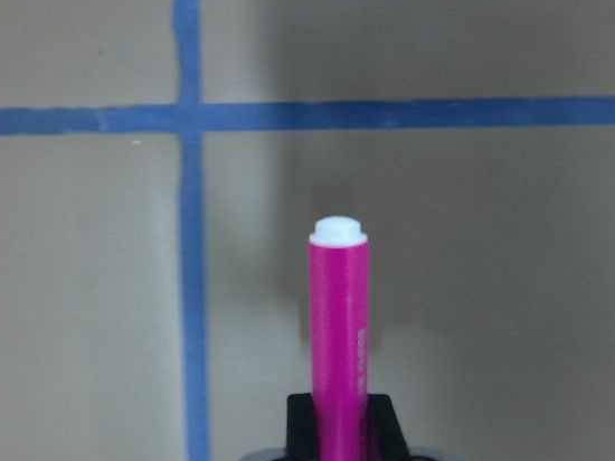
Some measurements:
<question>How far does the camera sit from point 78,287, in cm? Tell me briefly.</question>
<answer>The z-distance from the camera to point 78,287 is 19.5 centimeters.</answer>
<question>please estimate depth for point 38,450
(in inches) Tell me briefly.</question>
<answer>The distance between the lens and point 38,450 is 8.2 inches.</answer>
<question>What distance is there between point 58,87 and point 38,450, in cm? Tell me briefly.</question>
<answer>Straight-line distance, point 58,87 to point 38,450: 14.4 centimeters.</answer>
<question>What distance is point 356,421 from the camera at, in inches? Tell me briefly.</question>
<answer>The camera sees point 356,421 at a depth of 5.7 inches.</answer>
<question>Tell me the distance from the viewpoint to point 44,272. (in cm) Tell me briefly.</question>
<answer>Point 44,272 lies at roughly 19.4 centimeters from the camera.</answer>
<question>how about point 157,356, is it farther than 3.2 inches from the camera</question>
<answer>yes</answer>
